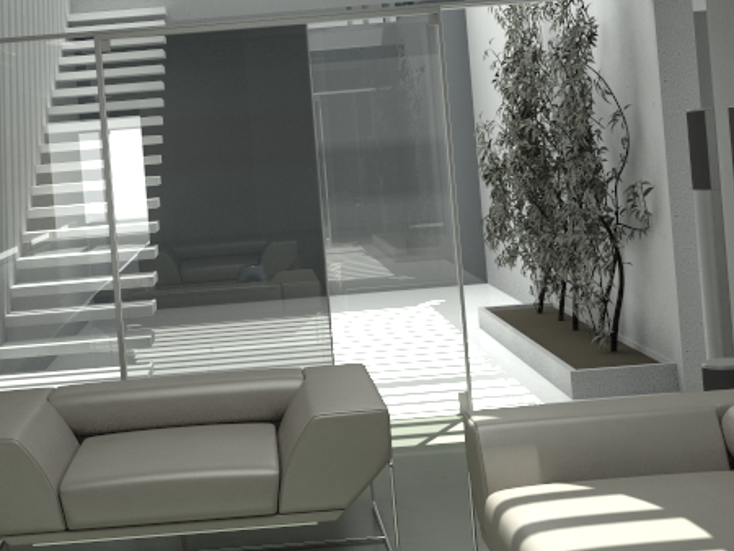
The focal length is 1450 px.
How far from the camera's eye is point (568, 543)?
3688mm

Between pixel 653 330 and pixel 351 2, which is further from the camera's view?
pixel 653 330

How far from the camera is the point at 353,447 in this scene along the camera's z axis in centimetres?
481

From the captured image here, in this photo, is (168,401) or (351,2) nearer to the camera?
(168,401)

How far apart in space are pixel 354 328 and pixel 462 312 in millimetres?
557

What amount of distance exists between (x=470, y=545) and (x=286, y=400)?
86cm

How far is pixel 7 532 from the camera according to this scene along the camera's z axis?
15.6 ft

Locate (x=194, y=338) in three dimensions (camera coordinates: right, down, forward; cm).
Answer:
(-89, 32, 746)

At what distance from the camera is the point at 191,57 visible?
7.33 meters

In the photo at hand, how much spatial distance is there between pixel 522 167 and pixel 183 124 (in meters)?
2.58

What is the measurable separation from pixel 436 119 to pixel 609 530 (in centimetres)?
397

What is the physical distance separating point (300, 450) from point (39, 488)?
0.86 metres

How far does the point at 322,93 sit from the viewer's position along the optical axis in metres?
7.40

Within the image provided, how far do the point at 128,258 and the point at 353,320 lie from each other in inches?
47.3

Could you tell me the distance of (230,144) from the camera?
291 inches

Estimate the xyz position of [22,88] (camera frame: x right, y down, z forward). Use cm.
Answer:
(-178, -96, 731)

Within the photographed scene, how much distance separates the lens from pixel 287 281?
24.5ft

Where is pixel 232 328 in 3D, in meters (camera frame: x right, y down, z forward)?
(-0.70, 0.27, 7.47)

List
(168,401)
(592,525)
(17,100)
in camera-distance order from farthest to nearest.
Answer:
(17,100) > (168,401) > (592,525)

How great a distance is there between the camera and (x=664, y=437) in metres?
4.45

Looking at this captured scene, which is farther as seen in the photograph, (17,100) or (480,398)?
(480,398)

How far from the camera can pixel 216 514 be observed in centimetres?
478

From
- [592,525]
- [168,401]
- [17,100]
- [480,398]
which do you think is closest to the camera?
[592,525]
